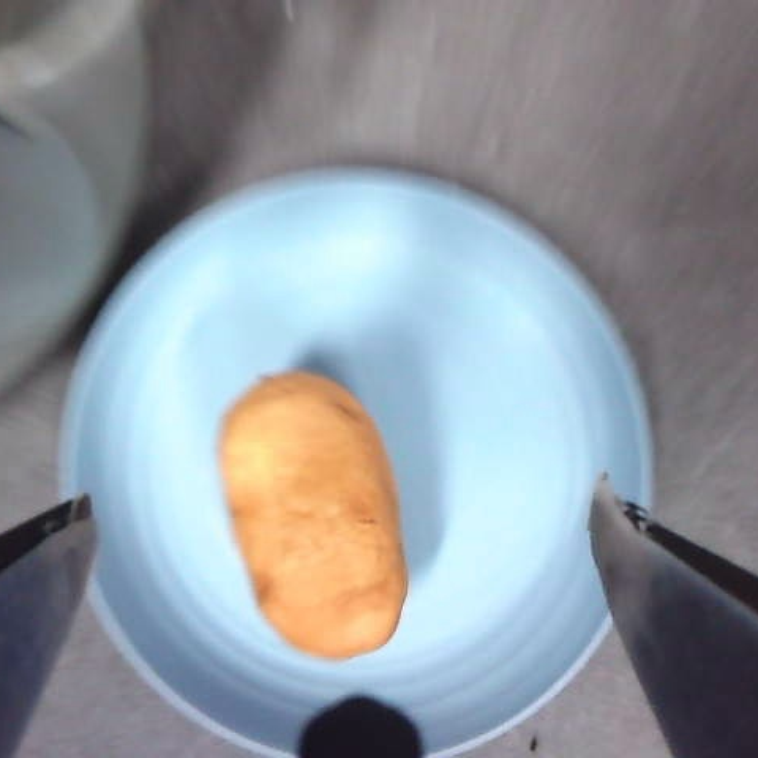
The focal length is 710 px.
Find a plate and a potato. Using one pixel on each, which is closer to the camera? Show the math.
Plate: pixel (390, 283), depth ≈ 26.2 cm
Potato: pixel (310, 488), depth ≈ 20.9 cm
Depths: 20.9 < 26.2
Closer: potato
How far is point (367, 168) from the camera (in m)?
0.27
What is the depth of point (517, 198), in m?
0.27
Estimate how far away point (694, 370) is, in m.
0.27
